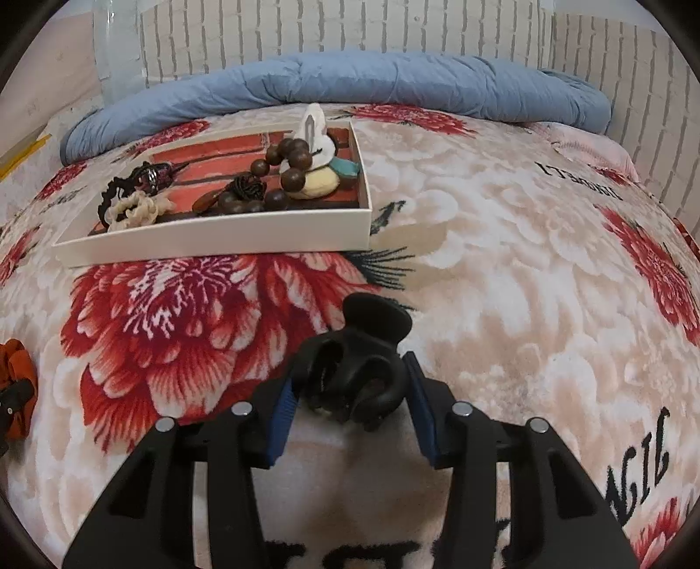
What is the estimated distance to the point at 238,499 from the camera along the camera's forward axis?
0.042 m

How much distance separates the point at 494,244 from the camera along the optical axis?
189 mm

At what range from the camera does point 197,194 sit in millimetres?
241

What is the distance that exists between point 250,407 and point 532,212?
0.953 feet

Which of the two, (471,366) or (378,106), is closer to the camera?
(471,366)

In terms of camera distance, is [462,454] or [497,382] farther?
[497,382]

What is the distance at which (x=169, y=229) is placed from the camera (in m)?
0.156

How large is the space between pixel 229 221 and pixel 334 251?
0.248ft

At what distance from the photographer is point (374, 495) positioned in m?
0.088

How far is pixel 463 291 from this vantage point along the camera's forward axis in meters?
0.160

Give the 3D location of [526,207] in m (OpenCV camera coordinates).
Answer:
(0.185, -0.084, 0.232)

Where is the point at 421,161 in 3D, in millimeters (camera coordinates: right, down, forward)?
(85, -149, 289)

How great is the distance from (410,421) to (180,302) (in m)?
0.152

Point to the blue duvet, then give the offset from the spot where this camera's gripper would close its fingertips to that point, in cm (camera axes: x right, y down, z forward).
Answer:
[350,83], offset (-0.3, -53.3, 39.1)

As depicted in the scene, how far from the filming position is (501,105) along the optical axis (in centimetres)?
51.2

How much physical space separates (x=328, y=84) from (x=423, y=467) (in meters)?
0.721

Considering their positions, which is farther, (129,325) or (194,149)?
(194,149)

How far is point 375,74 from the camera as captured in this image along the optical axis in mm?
513
